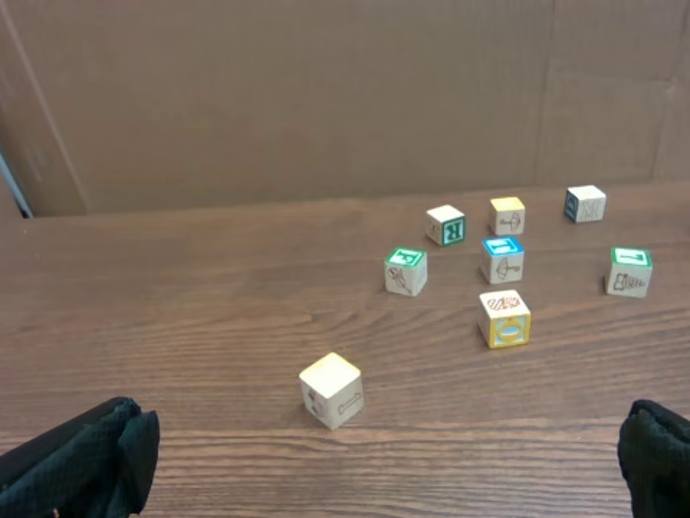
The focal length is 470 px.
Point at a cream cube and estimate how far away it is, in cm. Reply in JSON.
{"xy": [329, 389], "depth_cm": 29.0}
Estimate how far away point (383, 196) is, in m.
0.63
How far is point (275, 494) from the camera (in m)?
0.27
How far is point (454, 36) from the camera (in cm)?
53.2
